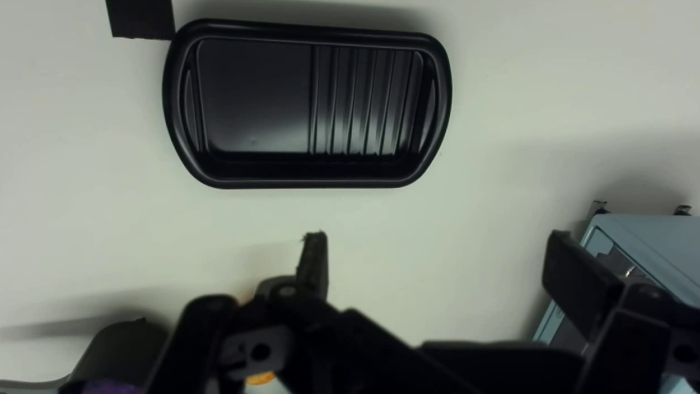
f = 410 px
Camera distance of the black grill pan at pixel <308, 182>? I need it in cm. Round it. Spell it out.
Forty-one centimetres

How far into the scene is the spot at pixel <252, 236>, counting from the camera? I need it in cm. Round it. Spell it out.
Forty-seven centimetres

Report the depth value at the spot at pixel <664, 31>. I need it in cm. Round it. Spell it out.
Forty-one centimetres

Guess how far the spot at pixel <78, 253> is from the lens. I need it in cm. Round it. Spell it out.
Forty-four centimetres

